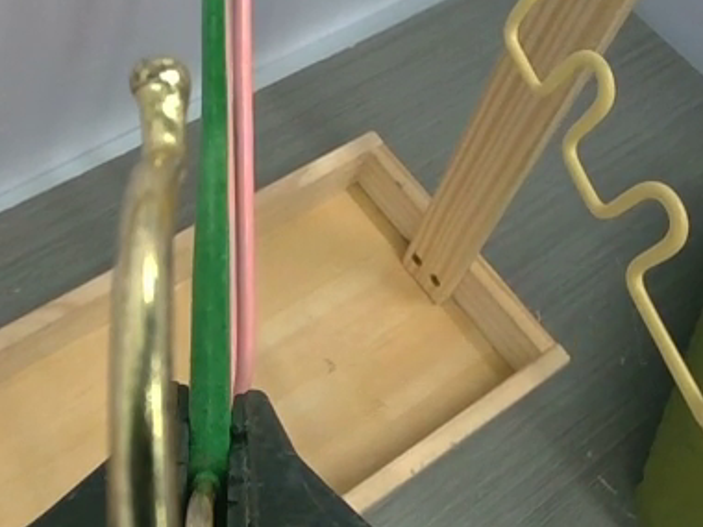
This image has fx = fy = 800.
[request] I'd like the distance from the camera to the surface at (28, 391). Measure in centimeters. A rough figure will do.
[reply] Around 56 centimeters.
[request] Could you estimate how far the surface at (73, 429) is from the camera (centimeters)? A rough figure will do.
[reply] Around 55 centimeters.
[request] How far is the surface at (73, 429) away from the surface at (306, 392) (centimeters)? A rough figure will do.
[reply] Around 17 centimeters.
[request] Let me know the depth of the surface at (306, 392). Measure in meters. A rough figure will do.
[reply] Around 0.60 meters.
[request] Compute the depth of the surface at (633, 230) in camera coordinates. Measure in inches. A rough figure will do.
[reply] Around 30 inches.
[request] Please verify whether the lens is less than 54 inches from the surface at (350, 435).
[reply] Yes.
